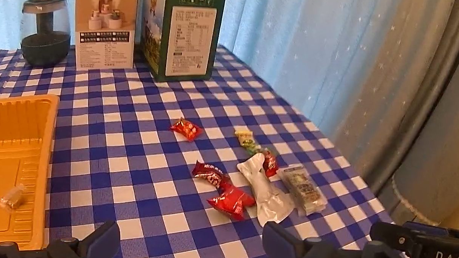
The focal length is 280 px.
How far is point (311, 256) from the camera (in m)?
0.083
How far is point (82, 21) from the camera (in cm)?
52.2
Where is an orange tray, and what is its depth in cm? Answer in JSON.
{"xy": [0, 142], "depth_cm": 38.1}
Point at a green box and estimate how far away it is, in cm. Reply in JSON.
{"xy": [181, 15], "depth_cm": 50.0}
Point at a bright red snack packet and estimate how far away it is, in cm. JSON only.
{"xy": [183, 126], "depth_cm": 46.3}
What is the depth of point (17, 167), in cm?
35.6
